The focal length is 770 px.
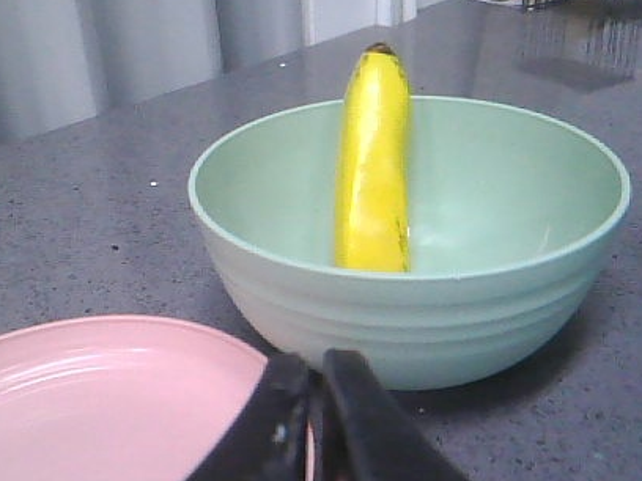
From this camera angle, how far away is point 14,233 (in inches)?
20.23

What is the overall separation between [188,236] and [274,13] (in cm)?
43.4

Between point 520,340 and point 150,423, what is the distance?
0.16 metres

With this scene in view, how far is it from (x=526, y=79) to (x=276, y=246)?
420 millimetres

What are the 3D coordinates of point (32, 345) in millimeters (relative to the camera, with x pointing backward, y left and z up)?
(-374, 139, -50)

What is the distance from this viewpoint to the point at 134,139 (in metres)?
0.65

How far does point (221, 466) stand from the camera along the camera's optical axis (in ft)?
0.26

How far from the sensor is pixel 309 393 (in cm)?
9.7

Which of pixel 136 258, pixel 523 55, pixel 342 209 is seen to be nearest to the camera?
pixel 342 209

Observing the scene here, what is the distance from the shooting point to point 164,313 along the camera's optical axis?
1.400ft

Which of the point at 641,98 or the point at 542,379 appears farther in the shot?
the point at 641,98

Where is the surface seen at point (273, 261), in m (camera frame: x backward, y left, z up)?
(-0.289, 0.018, -0.008)

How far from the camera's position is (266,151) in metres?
0.42

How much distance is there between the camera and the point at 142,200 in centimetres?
54.8

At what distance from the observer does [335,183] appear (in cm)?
41.2

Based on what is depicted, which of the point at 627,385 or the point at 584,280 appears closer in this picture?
the point at 584,280

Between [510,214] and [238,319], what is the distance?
0.16 metres

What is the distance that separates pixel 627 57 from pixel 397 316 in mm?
608

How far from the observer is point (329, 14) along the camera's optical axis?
2.928ft

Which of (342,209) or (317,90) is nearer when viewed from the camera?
(342,209)

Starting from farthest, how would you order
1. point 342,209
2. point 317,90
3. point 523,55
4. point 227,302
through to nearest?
point 523,55 → point 317,90 → point 227,302 → point 342,209

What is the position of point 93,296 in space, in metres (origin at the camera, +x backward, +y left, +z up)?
(-0.444, 0.130, -0.032)

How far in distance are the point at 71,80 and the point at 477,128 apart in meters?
0.43
